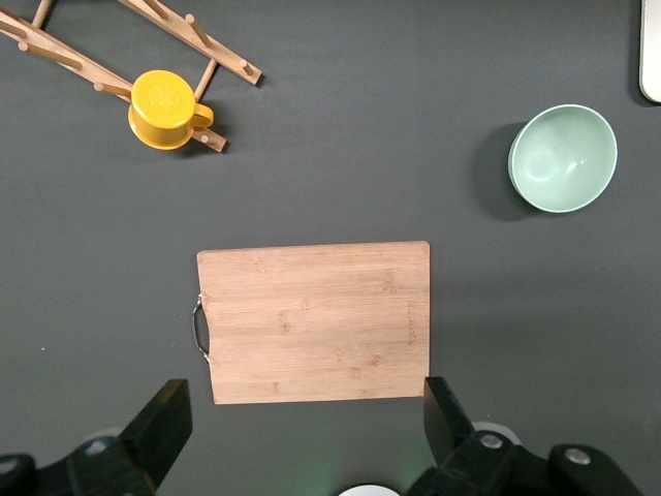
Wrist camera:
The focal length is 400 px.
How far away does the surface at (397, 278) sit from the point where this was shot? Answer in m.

0.573 meters

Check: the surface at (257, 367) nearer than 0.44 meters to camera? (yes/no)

No

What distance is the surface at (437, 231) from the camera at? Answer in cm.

57.6 centimeters

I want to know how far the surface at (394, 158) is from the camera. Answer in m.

0.556 meters

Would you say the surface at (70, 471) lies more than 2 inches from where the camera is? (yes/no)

Yes

